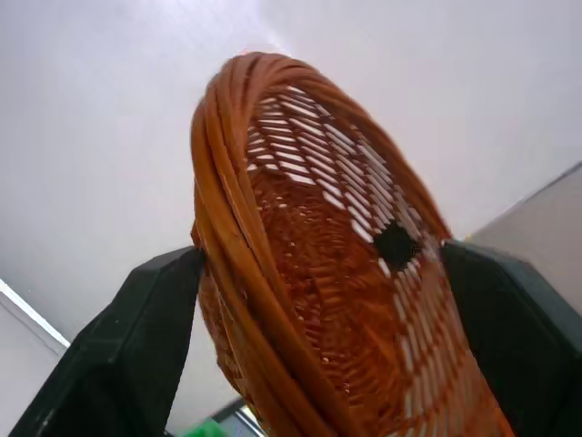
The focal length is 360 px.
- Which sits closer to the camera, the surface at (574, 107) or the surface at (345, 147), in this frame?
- the surface at (345, 147)
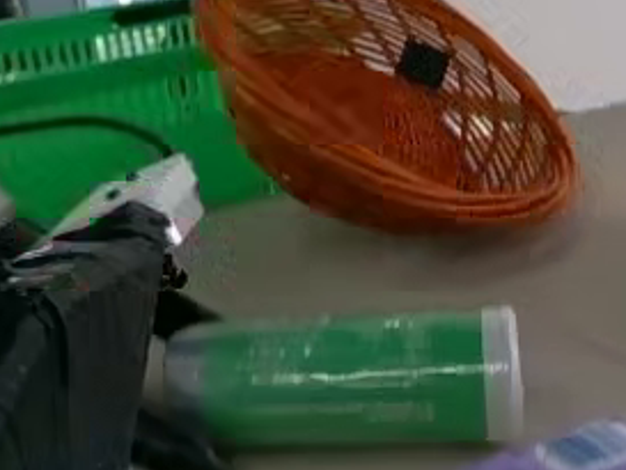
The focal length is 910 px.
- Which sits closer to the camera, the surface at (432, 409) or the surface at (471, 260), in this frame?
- the surface at (432, 409)
